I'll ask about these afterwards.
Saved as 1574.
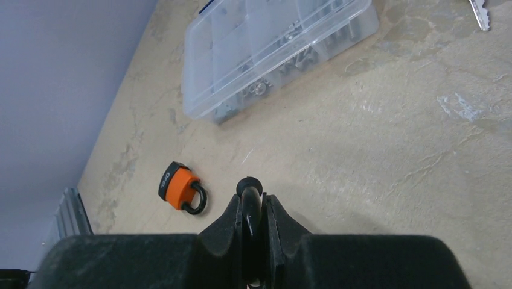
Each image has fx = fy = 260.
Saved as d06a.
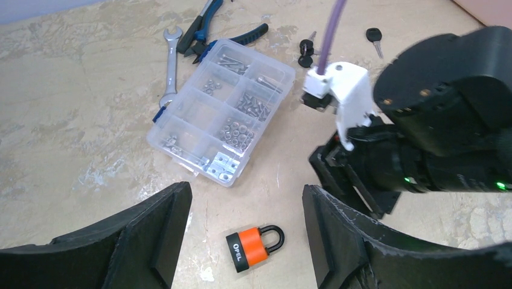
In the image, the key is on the right.
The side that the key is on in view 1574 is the right.
